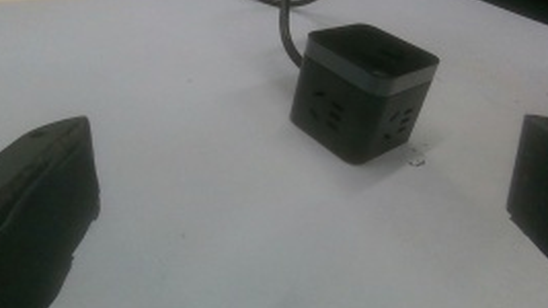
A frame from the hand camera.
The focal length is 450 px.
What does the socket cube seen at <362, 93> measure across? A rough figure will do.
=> 7 centimeters.
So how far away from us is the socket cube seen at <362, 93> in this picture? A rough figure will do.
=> 23 centimeters.
